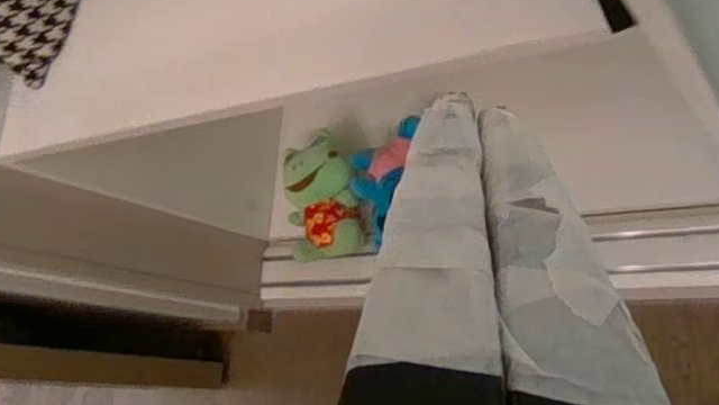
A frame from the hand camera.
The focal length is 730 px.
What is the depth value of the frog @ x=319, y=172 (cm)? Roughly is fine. 105 cm
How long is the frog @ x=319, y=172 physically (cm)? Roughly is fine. 18 cm
